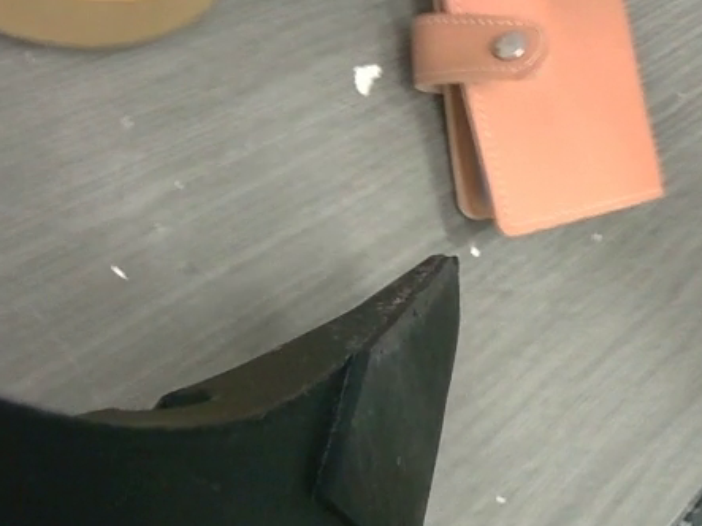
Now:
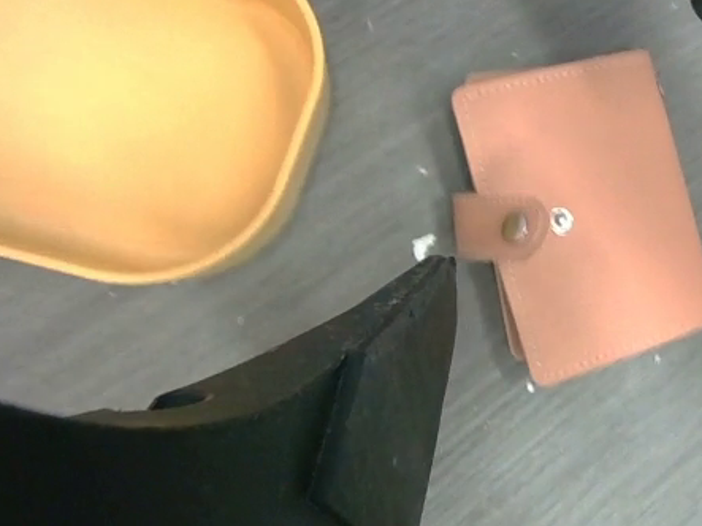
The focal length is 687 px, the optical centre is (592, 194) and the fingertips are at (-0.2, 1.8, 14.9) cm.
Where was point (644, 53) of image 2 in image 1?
out of view
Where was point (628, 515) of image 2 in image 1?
[566, 399]
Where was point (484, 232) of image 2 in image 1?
[458, 53]
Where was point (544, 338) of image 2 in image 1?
[516, 180]
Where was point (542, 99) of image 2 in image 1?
out of view
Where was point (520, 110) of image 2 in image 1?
out of view
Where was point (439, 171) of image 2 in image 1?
out of view
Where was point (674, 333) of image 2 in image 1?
[631, 200]
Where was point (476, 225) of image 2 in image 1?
[447, 48]
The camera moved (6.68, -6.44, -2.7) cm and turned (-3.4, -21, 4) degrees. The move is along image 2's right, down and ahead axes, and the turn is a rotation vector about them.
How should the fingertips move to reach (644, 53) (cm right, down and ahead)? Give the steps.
In image 1: out of view, so can't triangulate
Depth by eye ≈ 25.4 cm
Right of the camera = (x − centre x) × depth ÷ focal length = (644 − 592) × 25.4 ÷ 687 = 1.9 cm
Down from the camera = (y − centre y) × depth ÷ focal length = (53 − 194) × 25.4 ÷ 687 = -5.2 cm
Offset = (right, down, depth) − fingertips = (1.9, -5.2, 25.4) − (-0.2, 1.8, 14.9) = (2.1, -7.0, 10.5) cm
Would the fingertips close on that exact spot? no
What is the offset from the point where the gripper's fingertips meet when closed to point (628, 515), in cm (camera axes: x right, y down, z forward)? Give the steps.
In image 1: (566, 399)
Lens distortion: small
With the camera's turn undone = (566, 399) rotated by (3.4, 21, -4) degrees = (839, 358)
Parallax in x = 839 − 628 = 211 px
Pixels from centre = 839 − 592 = 247 px
Depth = (focal length × move right − pixels from centre × move ahead) ÷ parallax = (687 × 6.68 − 247 × (-2.7)) ÷ 211 = (4589.16 − (-666.9)) ÷ 211 = 5256.06 ÷ 211 = 24.9 cm
Right of the camera = (x − centre x) × depth ÷ focal length = (628 − 592) × 24.9 ÷ 687 = 1.3 cm
Down from the camera = (y − centre y) × depth ÷ focal length = (515 − 194) × 24.9 ÷ 687 = 11.6 cm
Offset = (right, down, depth) − fingertips = (1.3, 11.6, 24.9) − (-0.2, 1.8, 14.9) = (1.5, 9.8, 10.0) cm
Would the fingertips close on that exact spot? no
